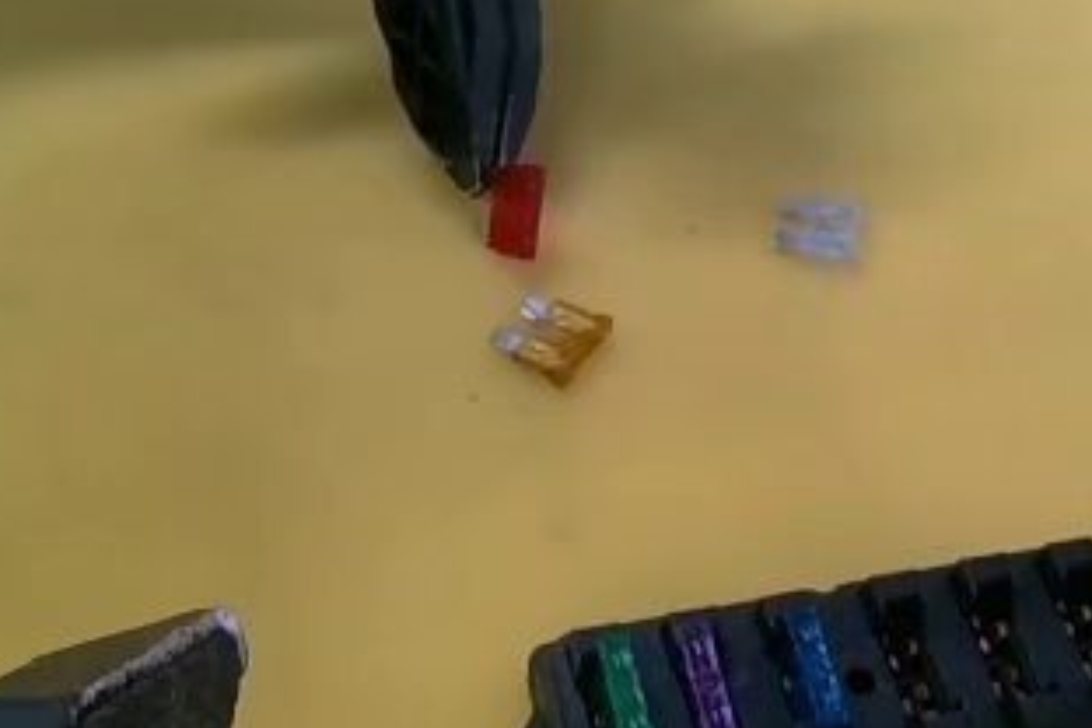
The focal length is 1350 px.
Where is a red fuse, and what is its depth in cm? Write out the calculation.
Pixel: (516, 190)
Endpoints: (512, 256), (519, 165)
Size in the image = sqrt((519 - 512)^2 + (256 - 165)^2) = 91 px
Real size ≈ 1.9 cm
Distance from the camera = focal length * real size / size in the image = 1350 * 1.9 / 91 = 28.2 cm
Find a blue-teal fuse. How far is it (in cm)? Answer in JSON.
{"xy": [820, 698], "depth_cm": 20.0}
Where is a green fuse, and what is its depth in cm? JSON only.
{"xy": [617, 673], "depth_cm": 19.9}
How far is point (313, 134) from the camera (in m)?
0.291
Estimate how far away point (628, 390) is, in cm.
26.1
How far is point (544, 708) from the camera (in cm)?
21.1
